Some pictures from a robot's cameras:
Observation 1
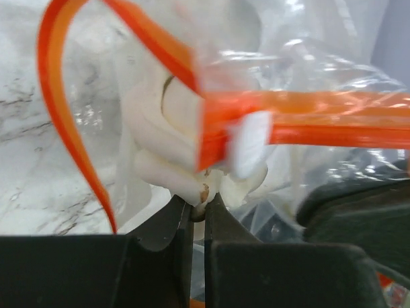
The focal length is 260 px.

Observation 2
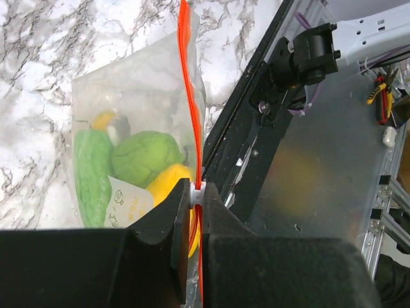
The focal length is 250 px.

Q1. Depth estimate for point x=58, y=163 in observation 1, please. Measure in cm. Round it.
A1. 24

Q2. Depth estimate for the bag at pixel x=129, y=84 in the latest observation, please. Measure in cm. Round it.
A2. 37

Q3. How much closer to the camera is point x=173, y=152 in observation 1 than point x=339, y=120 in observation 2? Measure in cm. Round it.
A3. 54

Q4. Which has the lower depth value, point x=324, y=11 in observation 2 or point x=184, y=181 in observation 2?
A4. point x=184, y=181 in observation 2

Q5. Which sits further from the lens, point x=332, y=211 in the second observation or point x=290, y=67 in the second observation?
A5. point x=332, y=211 in the second observation

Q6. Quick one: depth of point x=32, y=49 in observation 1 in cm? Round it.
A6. 21

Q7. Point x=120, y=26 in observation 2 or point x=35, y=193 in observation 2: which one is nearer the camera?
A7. point x=35, y=193 in observation 2

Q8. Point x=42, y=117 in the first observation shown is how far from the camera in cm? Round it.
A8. 22

